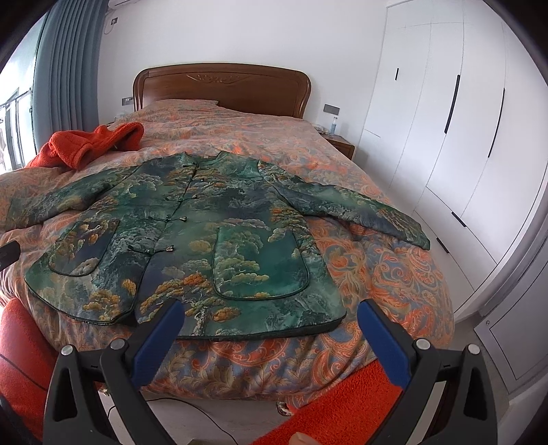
- deeper object, the point at column 237, row 106 vs the point at column 398, row 125: point at column 237, row 106
- farthest of the point at column 223, row 90 and the point at column 220, row 180: point at column 223, row 90
- distance from camera to the point at column 215, row 338 (meters): 0.23
- the point at column 127, row 86 vs the point at column 219, row 340 closest: point at column 219, row 340
- the point at column 127, row 86 to the point at column 237, row 106 dist (meters): 1.45
- dist the point at column 215, row 338 to the point at column 398, row 125 (meters): 2.15
